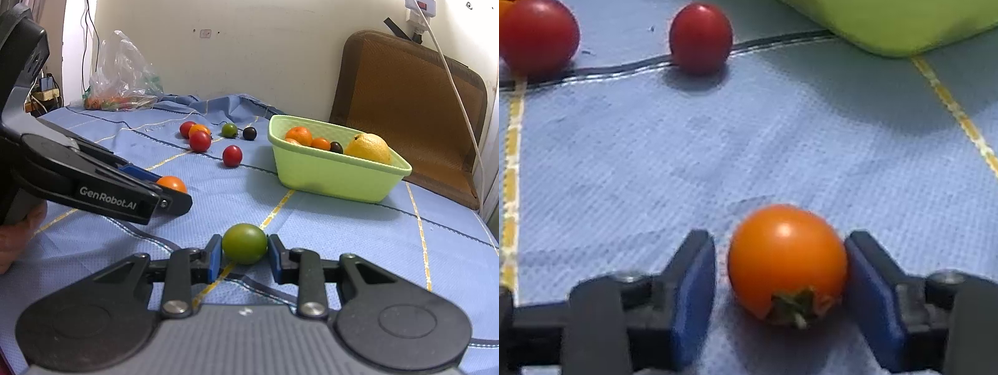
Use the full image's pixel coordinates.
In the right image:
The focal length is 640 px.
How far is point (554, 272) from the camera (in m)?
0.154
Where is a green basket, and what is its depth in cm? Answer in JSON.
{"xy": [942, 4], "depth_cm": 22.8}
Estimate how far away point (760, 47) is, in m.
0.249
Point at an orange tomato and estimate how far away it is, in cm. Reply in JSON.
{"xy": [785, 265], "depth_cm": 13.4}
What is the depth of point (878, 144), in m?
0.207
